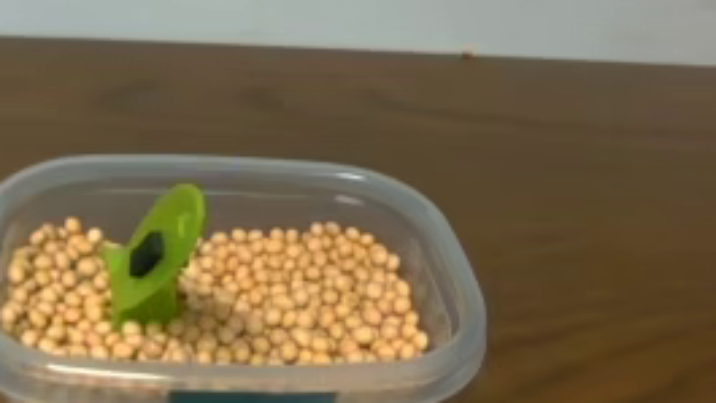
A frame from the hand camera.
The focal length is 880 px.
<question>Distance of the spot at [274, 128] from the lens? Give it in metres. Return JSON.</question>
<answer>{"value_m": 0.497}</answer>
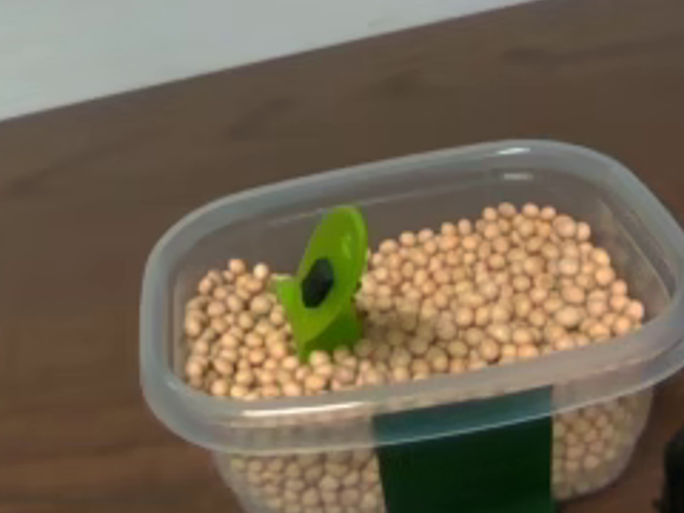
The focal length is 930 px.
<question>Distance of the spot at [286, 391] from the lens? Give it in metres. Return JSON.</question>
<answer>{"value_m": 0.271}</answer>
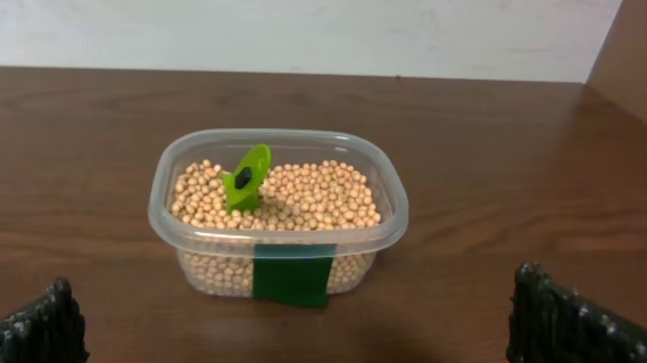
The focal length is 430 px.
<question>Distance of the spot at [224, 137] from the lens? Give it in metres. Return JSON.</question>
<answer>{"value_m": 0.309}</answer>
